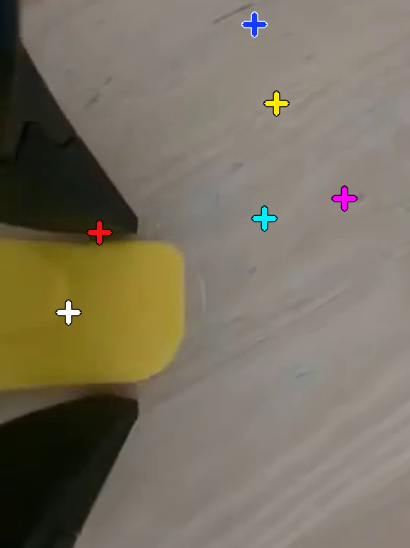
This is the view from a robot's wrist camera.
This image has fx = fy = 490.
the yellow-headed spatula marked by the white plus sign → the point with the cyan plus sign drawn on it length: 46 mm
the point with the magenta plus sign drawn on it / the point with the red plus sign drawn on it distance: 52 mm
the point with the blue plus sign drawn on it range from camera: 101 mm
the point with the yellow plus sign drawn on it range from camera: 102 mm
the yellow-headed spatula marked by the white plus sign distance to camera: 97 mm
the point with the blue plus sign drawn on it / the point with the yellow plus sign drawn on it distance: 17 mm
